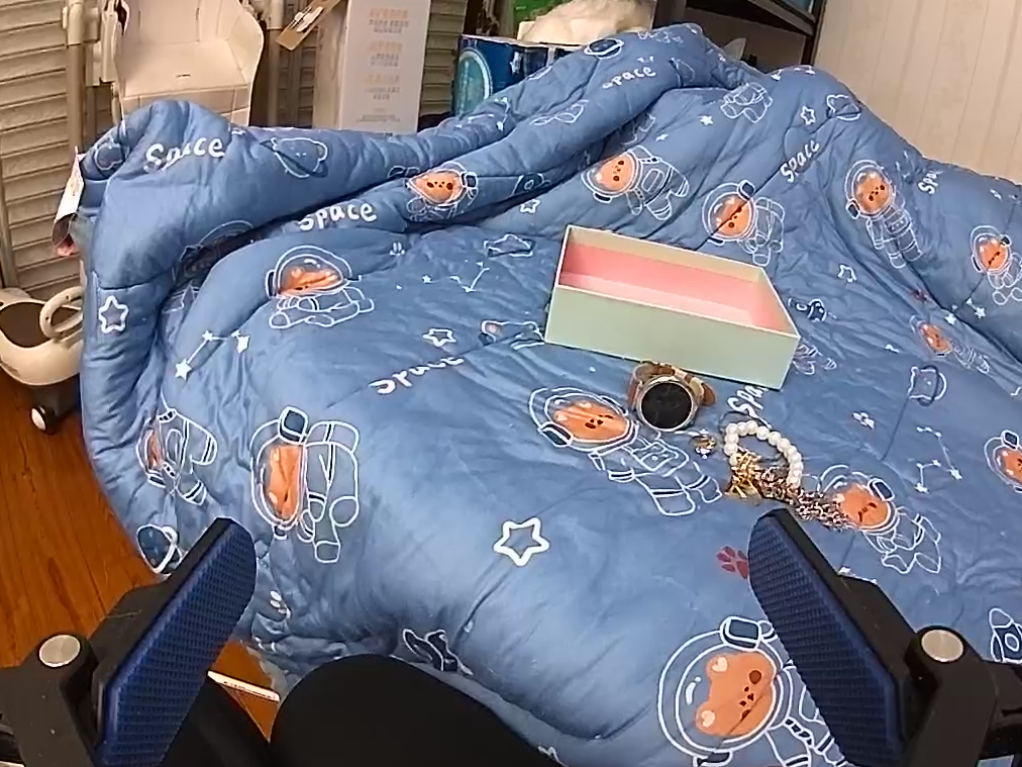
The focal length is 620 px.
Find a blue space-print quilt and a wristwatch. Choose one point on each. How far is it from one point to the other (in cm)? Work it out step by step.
Blue space-print quilt: at (316, 356), depth ≈ 38.9 cm
Wristwatch: at (665, 396), depth ≈ 40.2 cm
Difference across the image ≈ 23.0 cm
Depth difference = 40.2 - 38.9 = 1.3 cm
Total distance = sqrt(difference across the image^2 + depth difference^2) = sqrt(23.0^2 + 1.3^2) = 23.0 cm
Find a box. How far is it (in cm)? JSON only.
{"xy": [367, 22], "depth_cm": 74.1}
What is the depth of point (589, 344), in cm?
47.3
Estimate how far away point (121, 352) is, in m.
0.41
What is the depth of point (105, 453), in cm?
39.8
